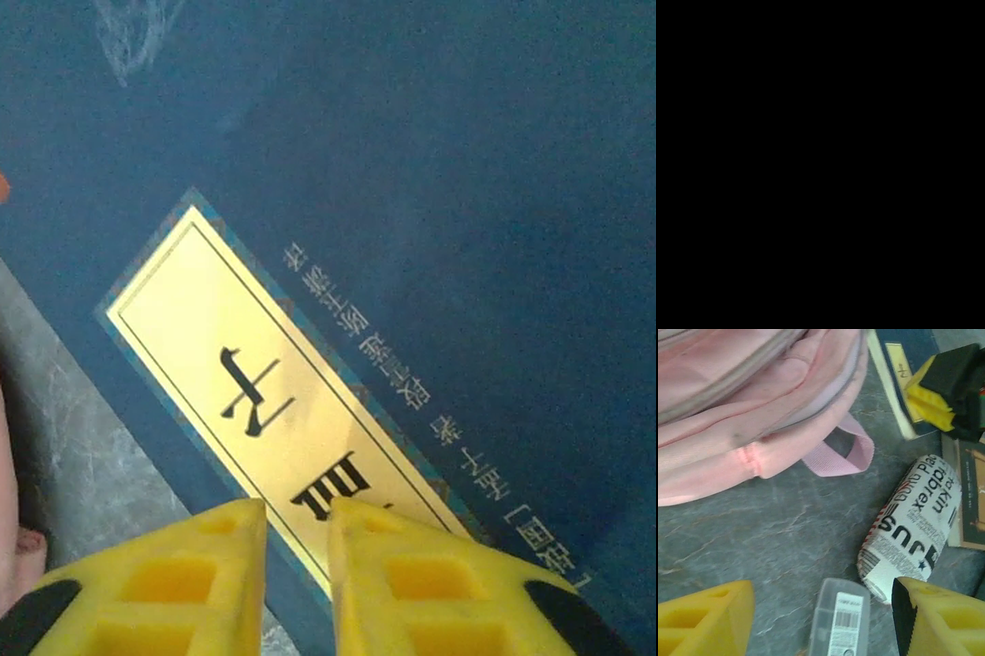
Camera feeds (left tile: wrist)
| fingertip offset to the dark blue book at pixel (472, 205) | right: 2.7 centimeters / up: 5.2 centimeters / forward: 1.6 centimeters |
